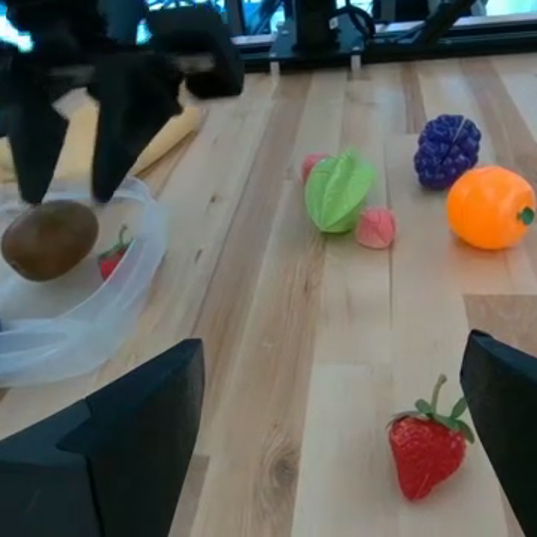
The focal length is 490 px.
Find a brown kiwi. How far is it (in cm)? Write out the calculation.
Pixel: (49, 237)
Opposite edges: (16, 271), (83, 205)
Span in pixels = √((83 − 16)² + (271 − 205)²) = 94 px
Real span ≈ 6.3 cm
Depth = focal length × real span ÷ span in pixels = 490 × 6.3 ÷ 94 = 32.8 cm
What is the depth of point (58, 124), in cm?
29.7
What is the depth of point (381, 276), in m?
0.32
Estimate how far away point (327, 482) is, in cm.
21.7
